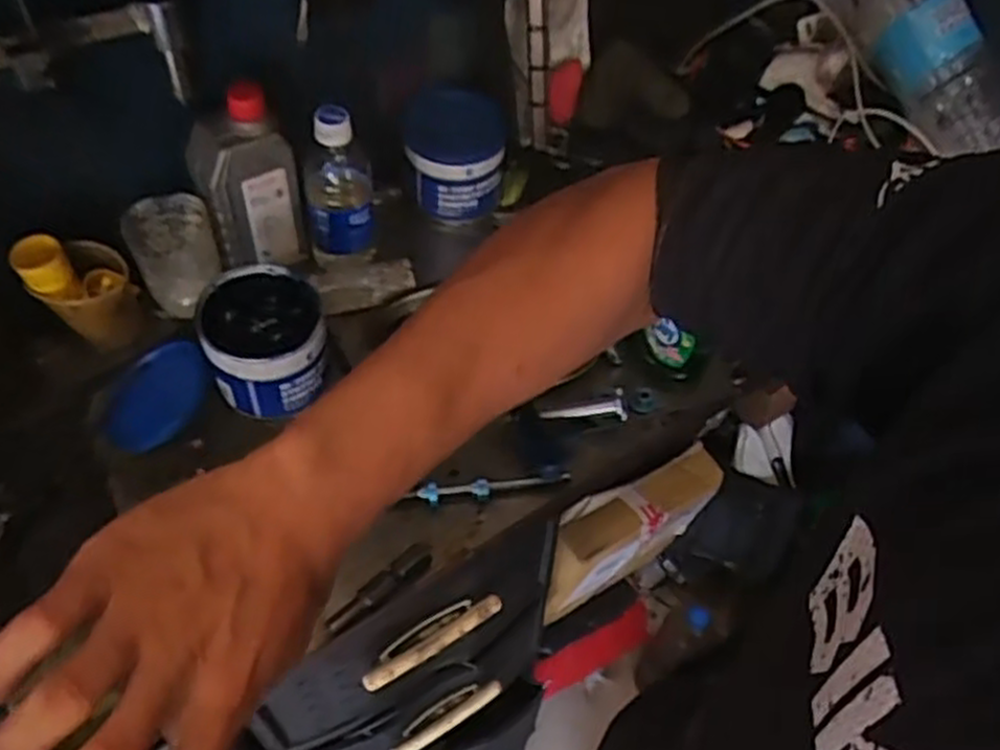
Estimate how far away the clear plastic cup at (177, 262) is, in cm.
74.9
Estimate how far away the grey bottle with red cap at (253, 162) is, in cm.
73.5
